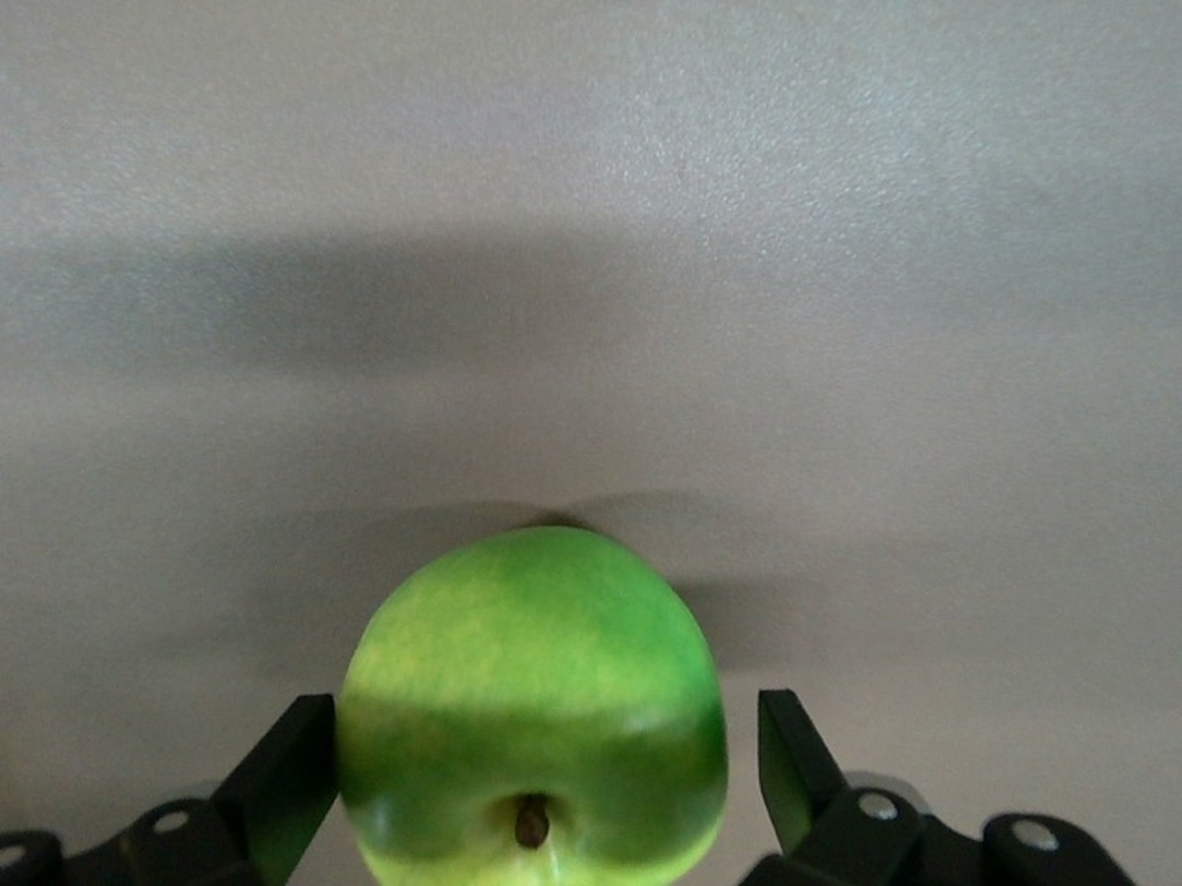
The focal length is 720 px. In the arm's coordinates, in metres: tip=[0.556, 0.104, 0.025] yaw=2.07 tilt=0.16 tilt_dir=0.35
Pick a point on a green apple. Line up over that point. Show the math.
Green apple: at (530, 730)
Where the gripper would land: (548, 705)
Gap right in the picture ≈ 0.000 m
Gap up in the picture ≈ 0.021 m (measured parallel to the ground, though from here the point appears below the landing spot)
Picture right, in the arm's axes = (cos(yaw), sin(yaw)) = (cos(2.07), sin(2.07)) = (-0.479, 0.878)
Picture up, in the arm's axes = (-sin(yaw), cos(yaw)) = (-0.878, -0.479)
Move = gap right × picture right + gap up × picture up = 0.000 × (-0.479, 0.878) + 0.021 × (-0.878, -0.479) = (-0.018, -0.010) m
Target = tip + move = (0.556, 0.104) + (-0.018, -0.010) = (0.538, 0.094) m
Distance to move = √((-0.018)² + (-0.010)²) = 0.021 m
Lined up to begin with (within 0.02 m)? 0.021 ≥ 0.02, so no
